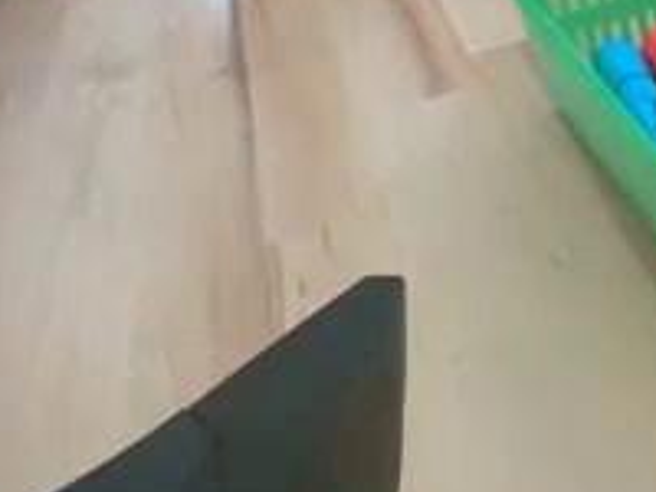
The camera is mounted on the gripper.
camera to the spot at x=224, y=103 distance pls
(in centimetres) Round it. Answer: 46 centimetres
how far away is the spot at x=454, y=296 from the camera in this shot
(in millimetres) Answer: 326 millimetres
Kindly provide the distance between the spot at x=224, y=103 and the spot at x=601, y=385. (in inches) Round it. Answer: 9 inches
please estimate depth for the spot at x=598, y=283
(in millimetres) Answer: 313 millimetres
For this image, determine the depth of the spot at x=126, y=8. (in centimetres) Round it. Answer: 58 centimetres
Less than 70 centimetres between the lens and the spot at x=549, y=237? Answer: yes
